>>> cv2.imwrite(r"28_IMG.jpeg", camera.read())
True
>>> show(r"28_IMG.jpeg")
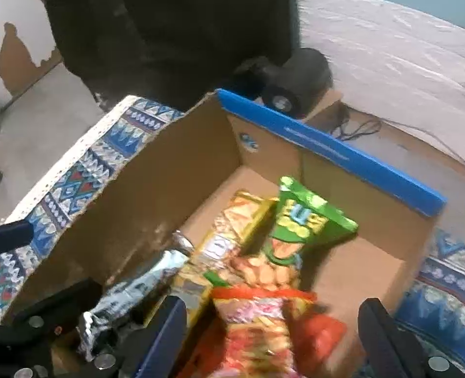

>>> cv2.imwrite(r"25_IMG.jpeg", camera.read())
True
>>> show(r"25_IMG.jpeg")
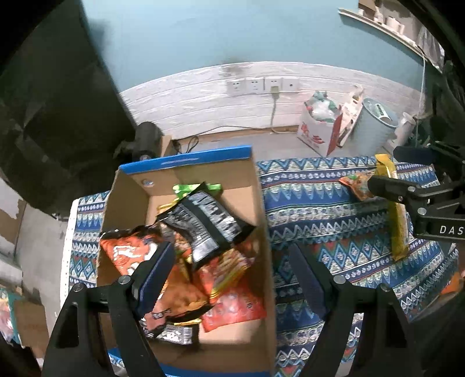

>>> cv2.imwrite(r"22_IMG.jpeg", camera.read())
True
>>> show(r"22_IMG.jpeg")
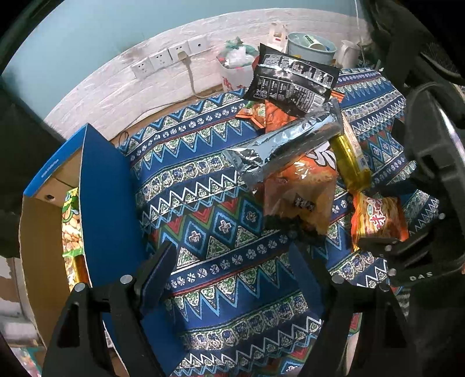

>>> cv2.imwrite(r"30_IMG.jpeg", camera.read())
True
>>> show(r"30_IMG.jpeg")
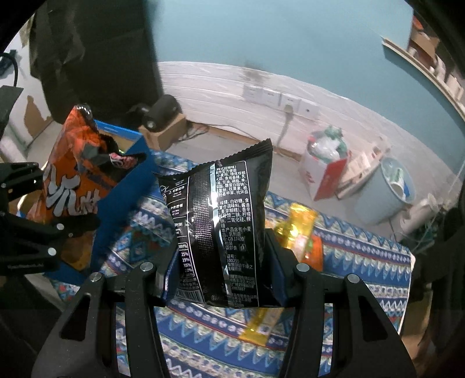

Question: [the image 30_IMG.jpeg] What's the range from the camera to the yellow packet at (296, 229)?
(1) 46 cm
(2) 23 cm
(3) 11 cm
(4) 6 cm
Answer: 2

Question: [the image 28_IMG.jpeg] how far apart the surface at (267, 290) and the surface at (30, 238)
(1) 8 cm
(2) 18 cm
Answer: 2

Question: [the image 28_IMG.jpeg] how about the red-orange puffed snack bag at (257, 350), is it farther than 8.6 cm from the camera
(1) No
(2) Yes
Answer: 2

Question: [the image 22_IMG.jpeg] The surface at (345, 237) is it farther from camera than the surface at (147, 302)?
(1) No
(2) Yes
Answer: 2

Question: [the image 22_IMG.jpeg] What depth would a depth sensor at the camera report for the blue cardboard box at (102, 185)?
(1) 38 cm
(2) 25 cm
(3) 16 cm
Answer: 3

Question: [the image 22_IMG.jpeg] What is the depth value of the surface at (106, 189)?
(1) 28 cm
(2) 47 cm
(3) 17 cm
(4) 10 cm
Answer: 3

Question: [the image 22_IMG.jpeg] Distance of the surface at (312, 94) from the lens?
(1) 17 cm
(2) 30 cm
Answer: 1

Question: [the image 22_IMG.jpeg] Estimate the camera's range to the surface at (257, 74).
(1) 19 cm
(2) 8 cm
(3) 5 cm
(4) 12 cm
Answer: 1

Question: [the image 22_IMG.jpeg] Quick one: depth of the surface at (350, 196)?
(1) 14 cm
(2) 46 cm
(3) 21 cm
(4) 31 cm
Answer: 3

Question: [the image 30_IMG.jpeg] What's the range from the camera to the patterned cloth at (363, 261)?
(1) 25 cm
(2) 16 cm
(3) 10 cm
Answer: 1

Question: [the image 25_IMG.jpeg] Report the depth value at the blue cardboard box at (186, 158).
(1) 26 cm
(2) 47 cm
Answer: 1

